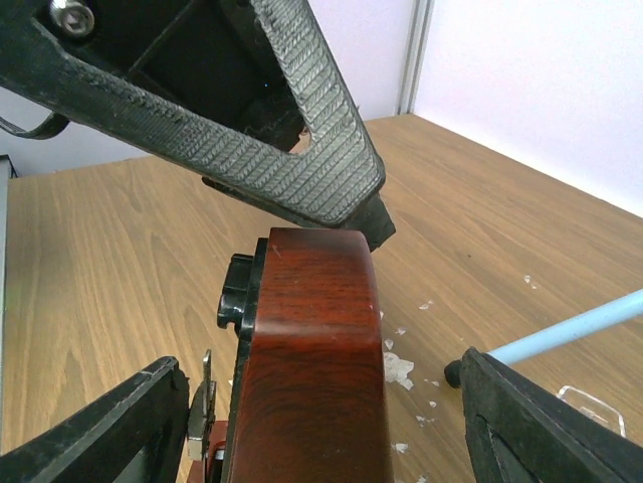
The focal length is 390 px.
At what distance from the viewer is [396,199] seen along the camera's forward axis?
52.0cm

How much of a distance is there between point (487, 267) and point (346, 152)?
1.245 feet

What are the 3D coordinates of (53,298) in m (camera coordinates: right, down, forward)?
(-0.235, 0.048, 0.339)

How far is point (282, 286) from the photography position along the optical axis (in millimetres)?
79

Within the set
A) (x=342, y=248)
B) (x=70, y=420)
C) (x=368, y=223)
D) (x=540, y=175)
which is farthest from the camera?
(x=540, y=175)

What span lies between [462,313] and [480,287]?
4.7 cm

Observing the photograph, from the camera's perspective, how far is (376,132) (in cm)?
71.8

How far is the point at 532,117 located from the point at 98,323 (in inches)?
26.30

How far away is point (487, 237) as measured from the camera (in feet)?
1.50

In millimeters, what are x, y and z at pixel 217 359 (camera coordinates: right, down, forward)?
(-80, 89, 299)

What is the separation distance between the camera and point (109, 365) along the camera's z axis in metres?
0.29

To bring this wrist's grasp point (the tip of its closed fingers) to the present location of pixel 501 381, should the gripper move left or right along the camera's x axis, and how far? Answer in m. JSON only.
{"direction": "right", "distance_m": 0.034}

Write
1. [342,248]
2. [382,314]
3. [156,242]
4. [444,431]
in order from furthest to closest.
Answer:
[156,242] > [382,314] > [444,431] > [342,248]

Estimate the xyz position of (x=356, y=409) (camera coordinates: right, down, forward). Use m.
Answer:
(0.007, 0.033, 0.079)

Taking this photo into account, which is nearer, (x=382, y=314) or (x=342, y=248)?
(x=342, y=248)

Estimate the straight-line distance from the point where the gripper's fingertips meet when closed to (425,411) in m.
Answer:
0.21

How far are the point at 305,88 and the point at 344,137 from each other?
0.039ft

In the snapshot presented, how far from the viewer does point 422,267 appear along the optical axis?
0.41 metres

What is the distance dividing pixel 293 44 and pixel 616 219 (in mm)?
586

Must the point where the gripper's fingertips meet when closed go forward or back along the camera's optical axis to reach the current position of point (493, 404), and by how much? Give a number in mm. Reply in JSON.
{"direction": "back", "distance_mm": 18}

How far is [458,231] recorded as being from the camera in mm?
464

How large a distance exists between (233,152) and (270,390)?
0.05 m

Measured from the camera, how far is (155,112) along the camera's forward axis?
7.6 centimetres

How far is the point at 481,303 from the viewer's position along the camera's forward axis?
368 mm

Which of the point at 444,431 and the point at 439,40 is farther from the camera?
the point at 439,40

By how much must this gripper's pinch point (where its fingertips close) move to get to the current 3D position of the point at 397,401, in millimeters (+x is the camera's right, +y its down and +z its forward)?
(52, 80, 184)

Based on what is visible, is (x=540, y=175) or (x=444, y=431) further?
(x=540, y=175)
